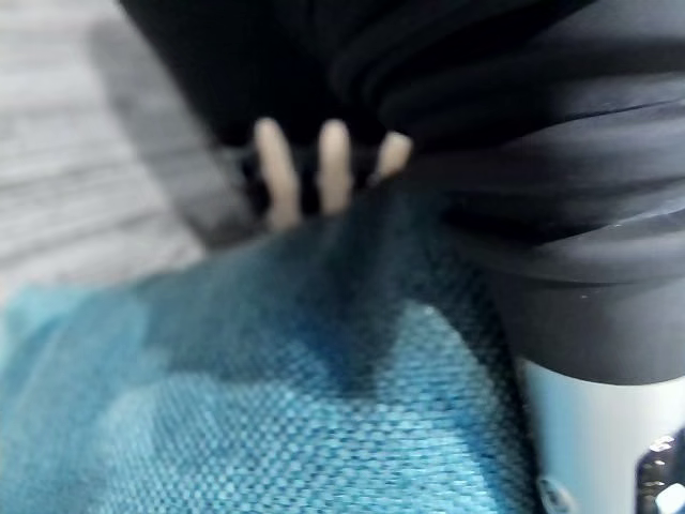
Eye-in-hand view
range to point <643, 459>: 6.9 cm.
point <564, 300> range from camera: 6.5 cm.
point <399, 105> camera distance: 6.5 cm.
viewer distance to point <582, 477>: 7.4 cm.
